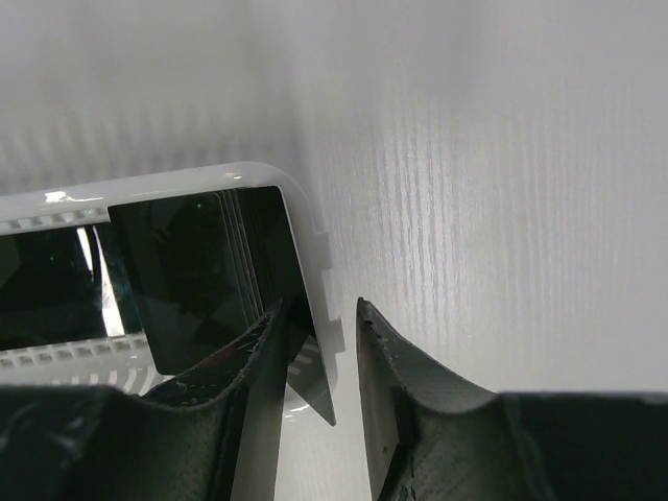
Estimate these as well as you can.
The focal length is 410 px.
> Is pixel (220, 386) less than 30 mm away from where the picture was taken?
no
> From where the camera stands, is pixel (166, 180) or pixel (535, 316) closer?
pixel (166, 180)
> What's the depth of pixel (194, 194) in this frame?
167 mm
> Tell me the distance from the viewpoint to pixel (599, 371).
216 mm
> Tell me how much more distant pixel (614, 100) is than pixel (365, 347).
61 mm
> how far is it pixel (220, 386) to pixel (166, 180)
127 mm
